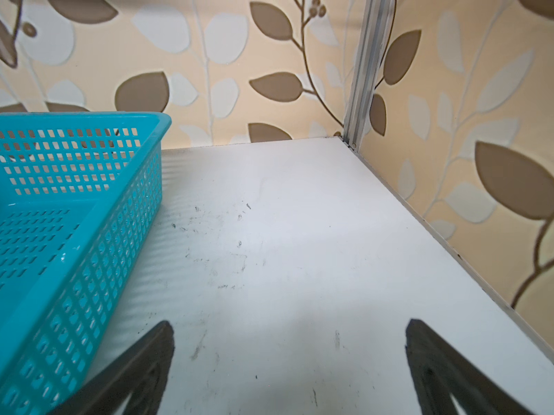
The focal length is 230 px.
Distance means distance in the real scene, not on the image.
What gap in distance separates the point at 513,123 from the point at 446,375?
312 millimetres

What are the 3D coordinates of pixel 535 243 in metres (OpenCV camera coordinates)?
(0.285, 0.038, 0.241)

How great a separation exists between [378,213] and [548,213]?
0.169 metres

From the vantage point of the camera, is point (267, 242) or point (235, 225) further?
point (235, 225)

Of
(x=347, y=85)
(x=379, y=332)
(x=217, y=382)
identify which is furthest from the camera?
(x=347, y=85)

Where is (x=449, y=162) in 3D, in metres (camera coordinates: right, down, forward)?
(0.257, -0.063, 0.329)

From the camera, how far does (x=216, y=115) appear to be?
0.479m

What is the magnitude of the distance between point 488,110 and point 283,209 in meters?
0.282

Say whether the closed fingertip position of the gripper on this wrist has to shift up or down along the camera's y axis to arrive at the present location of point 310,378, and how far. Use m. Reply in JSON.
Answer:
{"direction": "down", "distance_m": 0.074}

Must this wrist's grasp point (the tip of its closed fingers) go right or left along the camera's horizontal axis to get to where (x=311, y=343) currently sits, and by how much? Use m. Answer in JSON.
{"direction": "right", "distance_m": 0.026}

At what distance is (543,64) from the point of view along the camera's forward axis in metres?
0.214

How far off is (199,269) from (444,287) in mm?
258

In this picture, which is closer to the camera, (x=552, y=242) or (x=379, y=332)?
(x=379, y=332)

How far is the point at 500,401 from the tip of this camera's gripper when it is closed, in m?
0.065

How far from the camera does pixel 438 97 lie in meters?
0.334

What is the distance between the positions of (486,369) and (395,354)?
2.82 inches

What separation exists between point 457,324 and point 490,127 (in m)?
0.226

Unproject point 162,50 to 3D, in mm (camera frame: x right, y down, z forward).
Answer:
(-194, -252, 403)

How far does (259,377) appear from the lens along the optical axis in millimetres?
181

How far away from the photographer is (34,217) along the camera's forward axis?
31.3cm

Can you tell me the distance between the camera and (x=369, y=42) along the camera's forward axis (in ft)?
1.403

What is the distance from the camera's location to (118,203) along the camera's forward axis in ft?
0.571

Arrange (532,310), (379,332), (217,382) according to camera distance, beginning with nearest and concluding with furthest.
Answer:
(217,382), (379,332), (532,310)

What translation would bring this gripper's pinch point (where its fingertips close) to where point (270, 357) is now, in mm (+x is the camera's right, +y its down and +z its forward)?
(-9, 65, 96)

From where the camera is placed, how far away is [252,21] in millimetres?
402

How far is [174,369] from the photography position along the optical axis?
0.186 m

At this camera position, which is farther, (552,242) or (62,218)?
(62,218)
